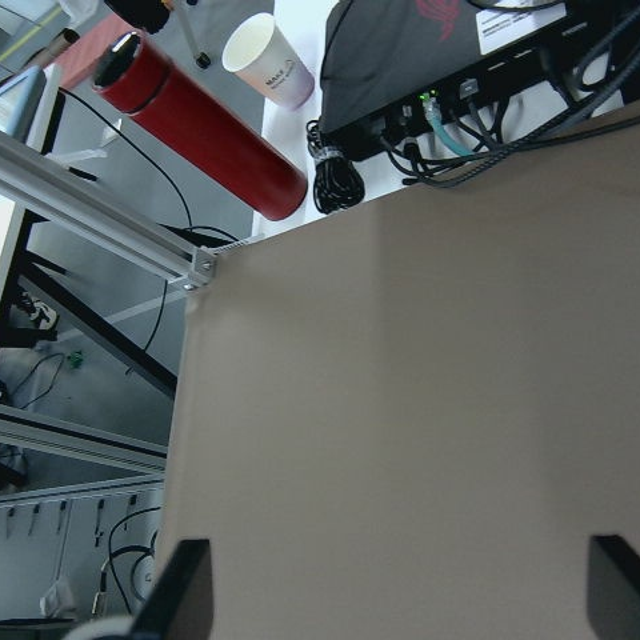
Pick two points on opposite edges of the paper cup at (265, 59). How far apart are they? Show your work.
Real span: about 10.3 cm
Edge pixels: (236, 29), (305, 99)
Apparent span = sqrt((305 - 236)^2 + (99 - 29)^2) = 98 px
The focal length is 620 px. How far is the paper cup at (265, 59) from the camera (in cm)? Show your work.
Distance = focal length * real span / apparent span = 620 * 10.3 / 98 = 65.2 cm
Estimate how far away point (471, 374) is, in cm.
40.4
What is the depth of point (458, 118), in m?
0.502
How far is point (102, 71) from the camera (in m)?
0.524
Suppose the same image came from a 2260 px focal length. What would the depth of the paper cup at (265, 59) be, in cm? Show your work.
Distance = focal length * real span / apparent span = 2260 * 10.3 / 98 = 237.5 cm
